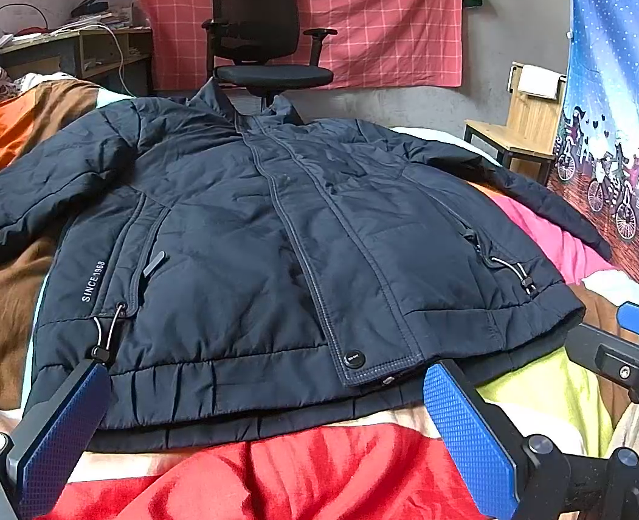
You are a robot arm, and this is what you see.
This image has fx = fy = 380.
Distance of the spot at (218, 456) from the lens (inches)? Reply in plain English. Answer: Relative to the camera, the spot at (218, 456) sits at a depth of 8 in.
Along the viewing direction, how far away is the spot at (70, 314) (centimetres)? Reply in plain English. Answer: The distance between the lens and the spot at (70, 314) is 24 cm.
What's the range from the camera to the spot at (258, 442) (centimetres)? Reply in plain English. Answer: The spot at (258, 442) has a depth from the camera of 21 cm.
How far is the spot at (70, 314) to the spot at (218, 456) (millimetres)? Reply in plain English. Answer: distance from the spot at (70, 314) to the spot at (218, 456) is roughly 159 mm
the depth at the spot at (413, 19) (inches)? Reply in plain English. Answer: Seen from the camera, the spot at (413, 19) lies at a depth of 70 in.
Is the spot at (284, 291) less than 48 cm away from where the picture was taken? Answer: Yes.
